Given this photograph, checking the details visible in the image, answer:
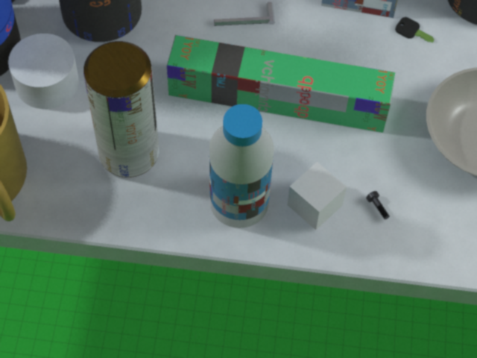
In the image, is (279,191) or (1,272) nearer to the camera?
(279,191)

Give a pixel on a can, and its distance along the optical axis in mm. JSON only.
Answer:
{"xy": [122, 107], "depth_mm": 834}

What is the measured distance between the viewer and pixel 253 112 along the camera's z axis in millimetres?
815

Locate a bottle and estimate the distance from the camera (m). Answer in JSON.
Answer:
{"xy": [241, 168], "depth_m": 0.830}

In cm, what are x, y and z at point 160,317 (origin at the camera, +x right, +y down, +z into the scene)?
(-12.4, 22.0, 171.0)

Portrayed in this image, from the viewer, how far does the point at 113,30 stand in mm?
986

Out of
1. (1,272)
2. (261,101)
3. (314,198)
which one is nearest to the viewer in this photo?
(314,198)

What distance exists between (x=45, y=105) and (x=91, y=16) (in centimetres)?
9.0

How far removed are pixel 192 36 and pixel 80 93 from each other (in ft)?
0.394

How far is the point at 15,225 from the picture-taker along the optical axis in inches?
35.84

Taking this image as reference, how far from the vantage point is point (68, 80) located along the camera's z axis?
0.950 meters

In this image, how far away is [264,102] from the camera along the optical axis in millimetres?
956

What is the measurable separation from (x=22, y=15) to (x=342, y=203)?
35.6 cm

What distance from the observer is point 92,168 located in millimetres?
939

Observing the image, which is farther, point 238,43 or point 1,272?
point 1,272

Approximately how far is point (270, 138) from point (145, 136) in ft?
0.358

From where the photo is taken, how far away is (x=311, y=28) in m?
1.017

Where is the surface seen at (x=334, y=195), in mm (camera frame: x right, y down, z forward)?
(80, 14, 892)

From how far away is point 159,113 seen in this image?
0.967 metres
